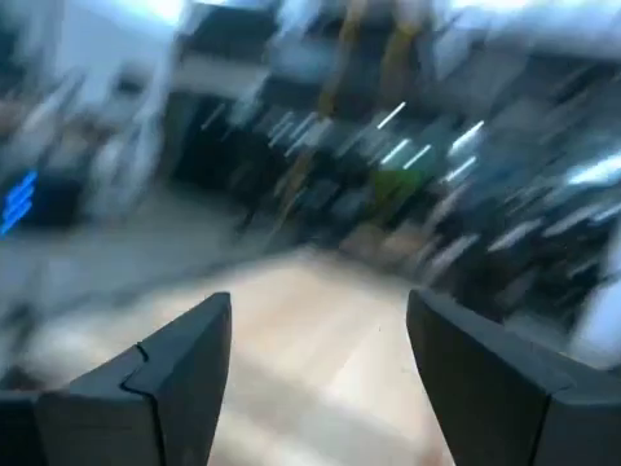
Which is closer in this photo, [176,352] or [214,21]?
[176,352]

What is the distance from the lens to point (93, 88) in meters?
3.311

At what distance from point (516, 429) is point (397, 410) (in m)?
0.244

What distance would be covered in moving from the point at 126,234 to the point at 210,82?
1.576 m

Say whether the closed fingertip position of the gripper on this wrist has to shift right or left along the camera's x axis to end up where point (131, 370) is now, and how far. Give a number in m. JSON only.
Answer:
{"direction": "left", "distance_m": 0.030}

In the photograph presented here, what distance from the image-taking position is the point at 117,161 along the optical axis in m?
3.460

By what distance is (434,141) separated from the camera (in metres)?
3.696

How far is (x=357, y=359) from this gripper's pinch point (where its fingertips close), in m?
0.275

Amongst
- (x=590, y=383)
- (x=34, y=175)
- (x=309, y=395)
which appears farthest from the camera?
(x=34, y=175)

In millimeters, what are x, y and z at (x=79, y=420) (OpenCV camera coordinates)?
(-23, 19, 40)

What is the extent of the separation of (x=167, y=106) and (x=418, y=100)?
2203 millimetres

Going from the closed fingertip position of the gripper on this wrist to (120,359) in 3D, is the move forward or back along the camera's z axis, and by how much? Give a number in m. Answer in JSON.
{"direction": "back", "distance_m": 0.043}

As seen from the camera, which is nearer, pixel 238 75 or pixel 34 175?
pixel 34 175

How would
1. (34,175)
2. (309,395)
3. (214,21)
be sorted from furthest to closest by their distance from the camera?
(214,21) > (34,175) > (309,395)

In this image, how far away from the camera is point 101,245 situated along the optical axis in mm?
3282

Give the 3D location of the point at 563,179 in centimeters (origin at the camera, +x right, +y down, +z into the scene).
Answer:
(200.7, -42.8, 346.9)

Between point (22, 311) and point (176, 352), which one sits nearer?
point (176, 352)

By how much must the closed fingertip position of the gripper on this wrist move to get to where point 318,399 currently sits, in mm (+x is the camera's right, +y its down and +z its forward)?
(3, 89, 164)

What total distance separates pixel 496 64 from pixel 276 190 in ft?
6.895

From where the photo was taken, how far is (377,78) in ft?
12.200

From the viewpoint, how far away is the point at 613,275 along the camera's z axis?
3.205 m

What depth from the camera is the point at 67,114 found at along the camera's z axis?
3.225m

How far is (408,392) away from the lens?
0.326 meters

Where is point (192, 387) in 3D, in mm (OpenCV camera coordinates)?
(-21, 27, 72)

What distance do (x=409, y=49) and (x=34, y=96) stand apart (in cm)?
307.1

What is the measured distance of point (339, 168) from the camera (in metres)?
3.827

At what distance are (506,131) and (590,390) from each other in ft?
12.846
